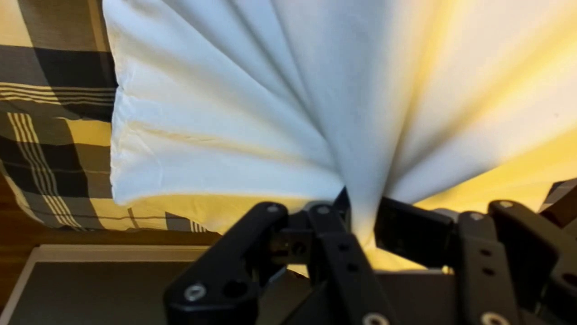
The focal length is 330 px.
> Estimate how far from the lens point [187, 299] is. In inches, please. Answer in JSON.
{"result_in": 3.3}
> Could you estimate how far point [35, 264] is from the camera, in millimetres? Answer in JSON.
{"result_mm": 1866}
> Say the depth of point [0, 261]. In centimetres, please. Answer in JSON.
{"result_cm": 197.5}
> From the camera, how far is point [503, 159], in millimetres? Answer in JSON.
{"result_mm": 120}
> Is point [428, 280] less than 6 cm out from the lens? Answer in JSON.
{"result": false}
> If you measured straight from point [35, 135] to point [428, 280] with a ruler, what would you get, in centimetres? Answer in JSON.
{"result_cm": 76.5}
